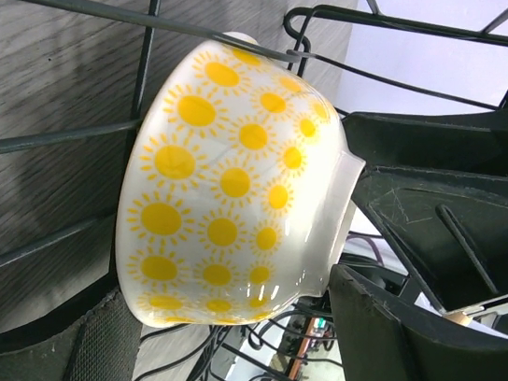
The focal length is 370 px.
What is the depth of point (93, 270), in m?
0.142
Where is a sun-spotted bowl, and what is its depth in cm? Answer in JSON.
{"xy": [234, 215], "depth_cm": 10.2}
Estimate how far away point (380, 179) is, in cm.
13.1
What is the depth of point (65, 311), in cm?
9.2
